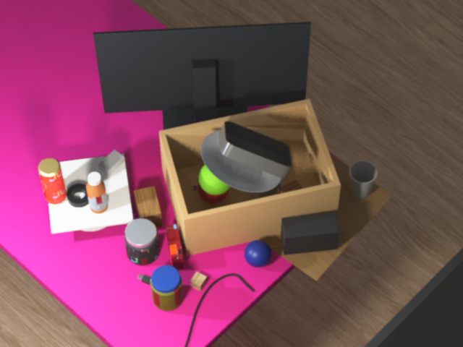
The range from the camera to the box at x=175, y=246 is 3.18 metres.
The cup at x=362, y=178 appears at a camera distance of 3.34 metres.
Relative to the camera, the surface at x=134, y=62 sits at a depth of 3.21 metres.
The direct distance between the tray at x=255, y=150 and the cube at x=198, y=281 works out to 0.35 metres.
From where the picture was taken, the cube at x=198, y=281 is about 3.17 metres away.
